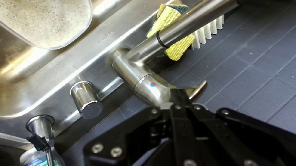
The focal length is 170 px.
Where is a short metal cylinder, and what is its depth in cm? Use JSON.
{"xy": [85, 99], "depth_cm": 30.3}
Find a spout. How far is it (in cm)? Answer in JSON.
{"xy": [185, 24], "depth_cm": 22.0}
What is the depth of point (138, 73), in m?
0.285
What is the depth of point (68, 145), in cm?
42.5
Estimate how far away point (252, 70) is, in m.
0.364
